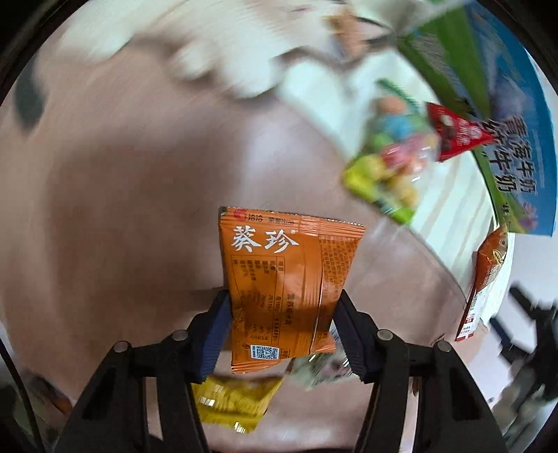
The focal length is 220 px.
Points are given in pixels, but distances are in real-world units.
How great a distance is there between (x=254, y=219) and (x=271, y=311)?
1.84 inches

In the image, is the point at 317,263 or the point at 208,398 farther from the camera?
the point at 208,398

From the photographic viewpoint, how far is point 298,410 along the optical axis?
6.77 inches

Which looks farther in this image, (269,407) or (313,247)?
(269,407)

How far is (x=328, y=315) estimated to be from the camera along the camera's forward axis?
4.21 inches

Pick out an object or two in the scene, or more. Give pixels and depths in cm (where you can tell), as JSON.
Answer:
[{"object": "orange snack packet", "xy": [286, 279], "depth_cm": 10.0}, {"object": "red triangular packet", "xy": [453, 132]}, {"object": "yellow packet", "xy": [234, 401], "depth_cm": 14.4}, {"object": "white ribbed tray", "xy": [450, 202]}, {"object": "blue-and-green milk carton", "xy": [506, 122]}, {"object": "green candy bag", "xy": [391, 174]}]

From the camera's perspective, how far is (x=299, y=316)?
0.347ft

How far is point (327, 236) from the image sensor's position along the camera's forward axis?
9.9 cm

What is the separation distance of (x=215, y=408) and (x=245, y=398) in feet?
0.10

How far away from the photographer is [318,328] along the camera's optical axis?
0.360 feet

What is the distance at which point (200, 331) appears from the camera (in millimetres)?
76

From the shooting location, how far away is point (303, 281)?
0.329ft

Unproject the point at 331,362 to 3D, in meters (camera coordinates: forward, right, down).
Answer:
(0.163, 0.046, 0.116)

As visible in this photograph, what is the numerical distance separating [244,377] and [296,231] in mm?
136

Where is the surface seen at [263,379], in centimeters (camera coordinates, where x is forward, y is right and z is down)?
(15.2, -1.3, 12.4)

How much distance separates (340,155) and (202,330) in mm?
131

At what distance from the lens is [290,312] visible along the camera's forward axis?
10.5 centimetres
